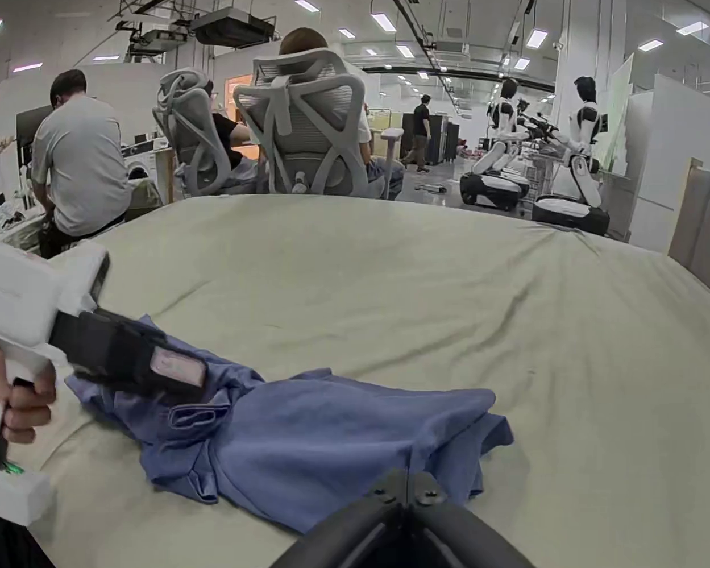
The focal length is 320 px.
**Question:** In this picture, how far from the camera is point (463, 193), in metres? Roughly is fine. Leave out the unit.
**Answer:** 3.47

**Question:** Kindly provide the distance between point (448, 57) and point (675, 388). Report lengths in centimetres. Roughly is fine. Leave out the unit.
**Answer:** 830

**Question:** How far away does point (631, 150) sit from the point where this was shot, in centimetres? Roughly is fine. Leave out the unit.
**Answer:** 220

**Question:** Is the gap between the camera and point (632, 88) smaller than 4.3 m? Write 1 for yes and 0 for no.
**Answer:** 1

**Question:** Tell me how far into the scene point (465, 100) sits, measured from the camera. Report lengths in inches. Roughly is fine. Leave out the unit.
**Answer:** 253

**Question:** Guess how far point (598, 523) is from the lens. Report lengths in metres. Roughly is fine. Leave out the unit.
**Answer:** 0.14

